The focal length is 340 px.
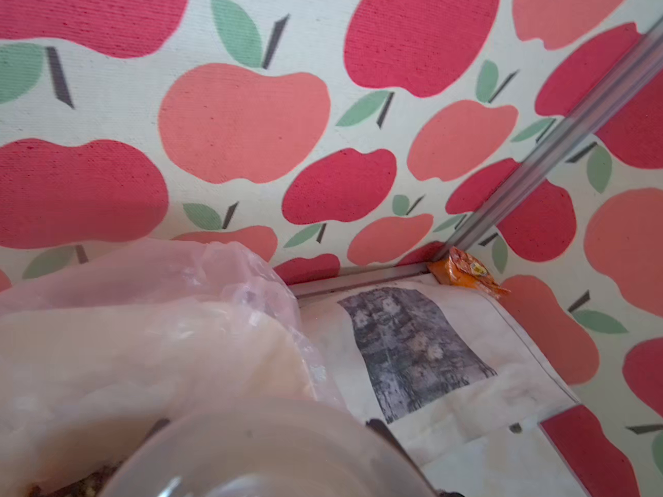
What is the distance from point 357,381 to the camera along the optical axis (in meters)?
0.469

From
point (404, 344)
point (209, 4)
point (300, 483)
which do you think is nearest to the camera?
point (300, 483)

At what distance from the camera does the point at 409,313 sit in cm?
53.7

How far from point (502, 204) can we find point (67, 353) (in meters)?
0.729

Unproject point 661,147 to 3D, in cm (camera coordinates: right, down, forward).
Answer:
(44.7, -13.2, 56.6)

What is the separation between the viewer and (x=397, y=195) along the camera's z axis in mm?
582

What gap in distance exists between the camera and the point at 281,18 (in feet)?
0.949

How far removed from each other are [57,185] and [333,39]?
0.960 ft

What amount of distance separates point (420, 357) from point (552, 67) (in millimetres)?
406

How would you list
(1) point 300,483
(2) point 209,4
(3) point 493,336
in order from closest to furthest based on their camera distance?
(1) point 300,483
(2) point 209,4
(3) point 493,336

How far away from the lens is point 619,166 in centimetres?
60.1

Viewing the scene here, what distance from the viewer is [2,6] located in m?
0.184

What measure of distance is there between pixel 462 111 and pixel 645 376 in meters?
0.456

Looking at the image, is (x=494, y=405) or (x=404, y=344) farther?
(x=404, y=344)

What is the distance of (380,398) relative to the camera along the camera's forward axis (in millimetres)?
477

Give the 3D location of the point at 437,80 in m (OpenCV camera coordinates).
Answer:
(0.122, -0.188, 0.436)

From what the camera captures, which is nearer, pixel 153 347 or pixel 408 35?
pixel 153 347

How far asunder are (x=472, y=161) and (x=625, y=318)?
31.3 centimetres

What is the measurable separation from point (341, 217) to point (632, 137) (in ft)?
1.422

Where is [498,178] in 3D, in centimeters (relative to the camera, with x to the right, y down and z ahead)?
(29.3, -12.0, 68.6)

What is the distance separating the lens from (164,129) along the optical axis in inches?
11.85

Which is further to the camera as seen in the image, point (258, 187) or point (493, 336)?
point (493, 336)

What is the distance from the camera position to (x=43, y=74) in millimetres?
220
